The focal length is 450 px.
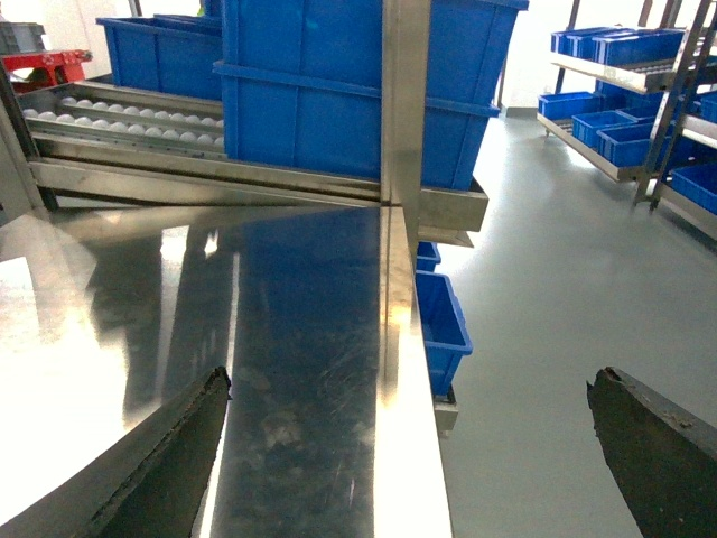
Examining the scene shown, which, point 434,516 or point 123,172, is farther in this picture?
point 123,172

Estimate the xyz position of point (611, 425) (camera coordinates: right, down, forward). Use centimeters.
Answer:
(4.9, 2.9, 9.0)

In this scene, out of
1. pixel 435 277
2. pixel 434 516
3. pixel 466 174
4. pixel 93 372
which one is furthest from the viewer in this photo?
pixel 435 277

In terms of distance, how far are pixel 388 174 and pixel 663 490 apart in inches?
26.80

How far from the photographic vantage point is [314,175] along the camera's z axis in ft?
2.55

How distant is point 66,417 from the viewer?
35.6cm

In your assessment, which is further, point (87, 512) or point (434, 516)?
point (434, 516)

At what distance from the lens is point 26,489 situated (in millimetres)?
304

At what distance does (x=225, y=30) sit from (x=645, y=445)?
2.640 ft

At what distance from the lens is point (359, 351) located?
43.2 cm

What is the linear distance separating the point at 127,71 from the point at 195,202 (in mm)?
650

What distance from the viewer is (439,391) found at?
44.74 inches

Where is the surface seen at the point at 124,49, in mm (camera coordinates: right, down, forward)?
(-610, -581, 1126)

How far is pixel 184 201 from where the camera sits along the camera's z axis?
0.76 meters

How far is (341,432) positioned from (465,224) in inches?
22.11

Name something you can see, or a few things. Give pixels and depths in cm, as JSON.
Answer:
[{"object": "table", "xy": [304, 336], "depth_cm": 45.1}, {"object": "blue bin", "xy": [440, 319], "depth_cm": 129.9}]

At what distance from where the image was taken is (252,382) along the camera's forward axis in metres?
0.39

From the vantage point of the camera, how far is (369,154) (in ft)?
2.61
